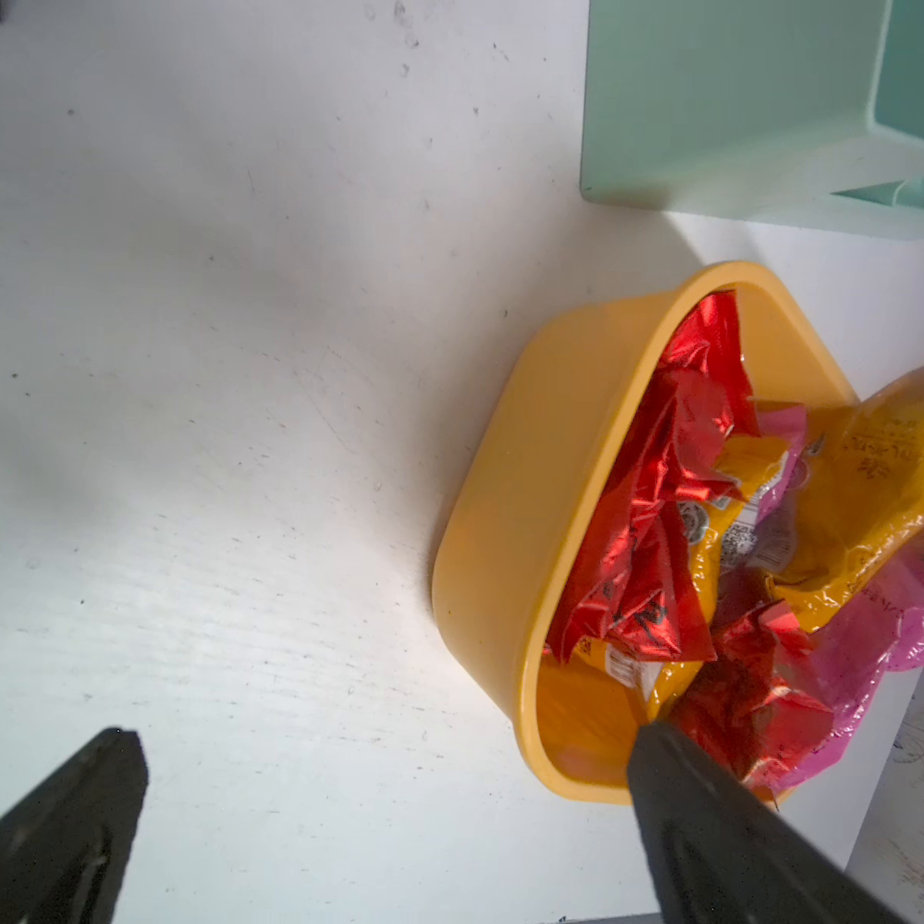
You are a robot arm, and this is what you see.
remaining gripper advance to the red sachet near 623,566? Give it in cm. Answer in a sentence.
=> Looking down the gripper's axis, the fingertips are behind the red sachet near 623,566 by 4.7 centimetres.
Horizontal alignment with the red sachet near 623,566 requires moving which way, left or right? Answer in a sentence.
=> To grasp the red sachet near 623,566, the jaws have to slide right.
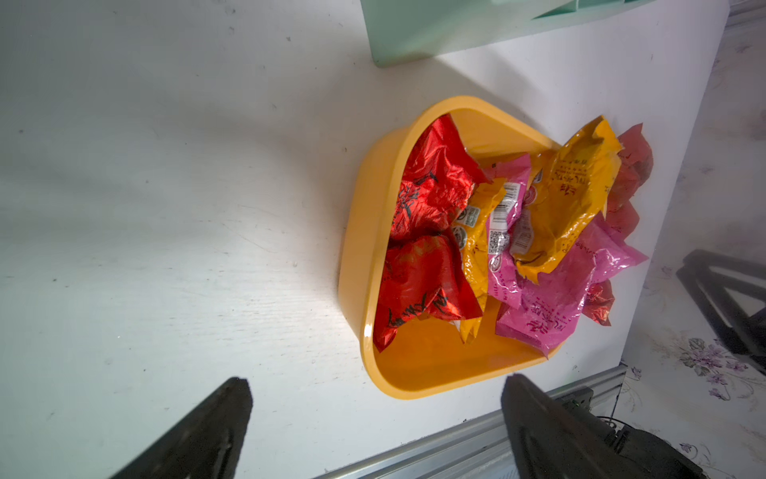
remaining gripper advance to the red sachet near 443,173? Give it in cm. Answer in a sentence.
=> Looking down the gripper's axis, the fingertips are behind the red sachet near 443,173 by 9.4 centimetres.
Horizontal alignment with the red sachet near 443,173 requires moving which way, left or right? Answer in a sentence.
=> To grasp the red sachet near 443,173, the jaws have to slide right.
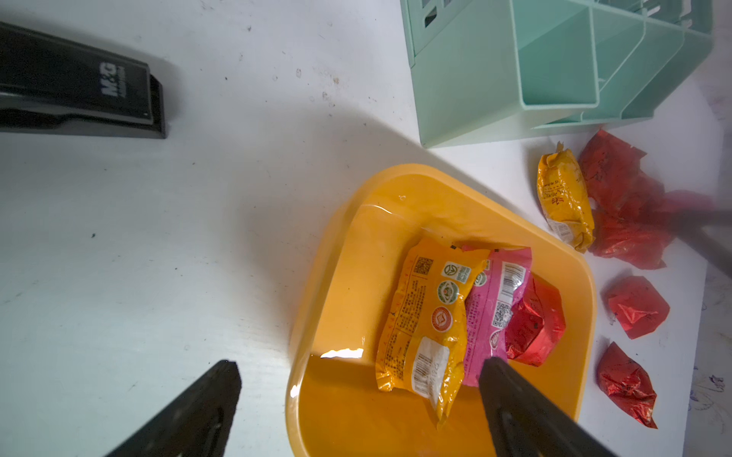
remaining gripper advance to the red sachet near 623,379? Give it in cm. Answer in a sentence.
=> Looking down the gripper's axis, the fingertips are behind the red sachet near 623,379 by 13.6 centimetres.
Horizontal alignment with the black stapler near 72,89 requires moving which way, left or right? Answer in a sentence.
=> To grasp the black stapler near 72,89, the jaws have to slide left.
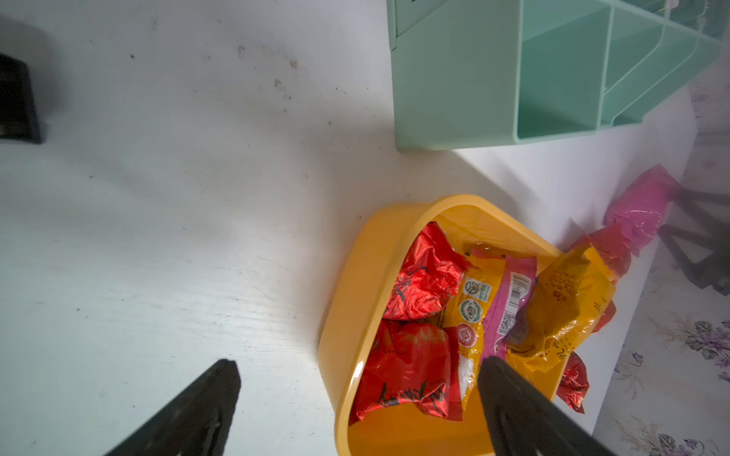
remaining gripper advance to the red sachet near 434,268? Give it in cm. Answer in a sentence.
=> Looking down the gripper's axis, the fingertips are behind the red sachet near 434,268 by 7.0 centimetres.
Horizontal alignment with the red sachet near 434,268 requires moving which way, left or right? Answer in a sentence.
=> To grasp the red sachet near 434,268, the jaws have to slide right.
